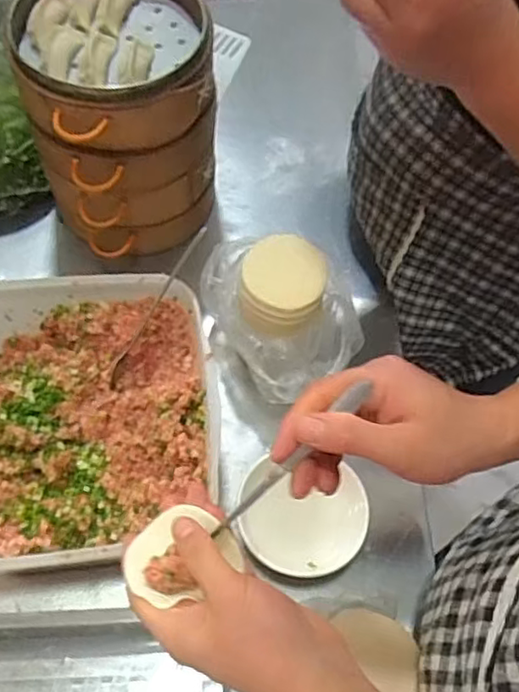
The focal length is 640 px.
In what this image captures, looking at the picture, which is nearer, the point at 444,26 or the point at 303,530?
the point at 444,26

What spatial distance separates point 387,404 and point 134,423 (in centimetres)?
29.8

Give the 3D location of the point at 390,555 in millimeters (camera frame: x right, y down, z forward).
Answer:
(157, 254, 750)

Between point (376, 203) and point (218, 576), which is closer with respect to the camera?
point (218, 576)

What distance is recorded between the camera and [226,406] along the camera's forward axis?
0.631m

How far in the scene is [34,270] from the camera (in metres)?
0.696

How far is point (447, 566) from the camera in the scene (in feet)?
1.618

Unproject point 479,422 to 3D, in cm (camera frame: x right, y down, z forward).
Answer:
(12.7, 4.6, 37.5)

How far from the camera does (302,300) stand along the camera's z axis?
56.1 cm

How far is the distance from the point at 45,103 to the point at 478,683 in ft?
1.755

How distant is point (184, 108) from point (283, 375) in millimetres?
246

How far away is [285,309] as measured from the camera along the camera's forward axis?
1.856 feet

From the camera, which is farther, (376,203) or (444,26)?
(376,203)

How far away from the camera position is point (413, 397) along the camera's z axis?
37.1 cm

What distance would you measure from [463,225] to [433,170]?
0.192 feet

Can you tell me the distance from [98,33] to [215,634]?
0.500 m

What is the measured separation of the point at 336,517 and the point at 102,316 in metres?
0.275

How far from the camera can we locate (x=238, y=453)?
61.2 cm

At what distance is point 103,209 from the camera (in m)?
0.623

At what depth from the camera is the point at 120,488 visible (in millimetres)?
549

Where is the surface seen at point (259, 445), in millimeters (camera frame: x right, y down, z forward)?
(-1, 100, 618)

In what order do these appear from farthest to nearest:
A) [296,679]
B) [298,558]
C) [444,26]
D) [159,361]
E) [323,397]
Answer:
[159,361] > [298,558] > [444,26] > [323,397] > [296,679]

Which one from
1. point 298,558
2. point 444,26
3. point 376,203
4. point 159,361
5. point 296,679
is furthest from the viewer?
point 376,203
